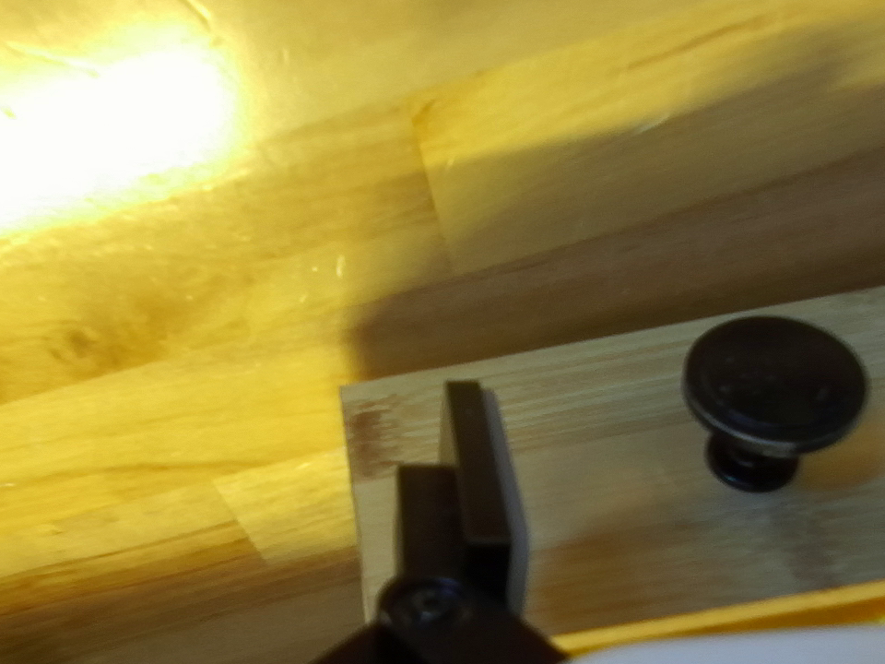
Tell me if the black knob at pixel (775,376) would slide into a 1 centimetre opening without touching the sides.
No

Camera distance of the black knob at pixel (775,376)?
Roughly 6.6 inches

